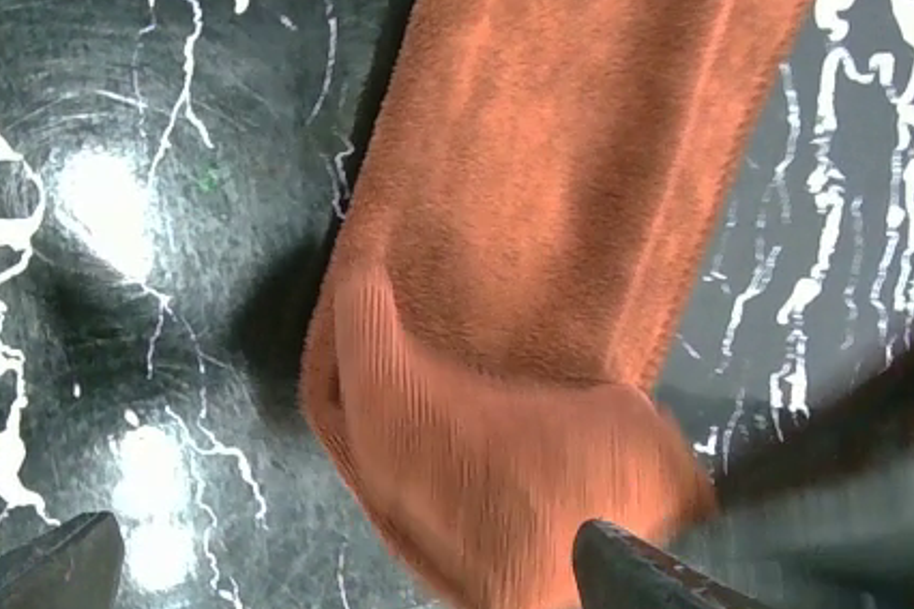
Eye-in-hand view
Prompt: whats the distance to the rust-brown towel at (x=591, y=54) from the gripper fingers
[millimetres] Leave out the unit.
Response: 168

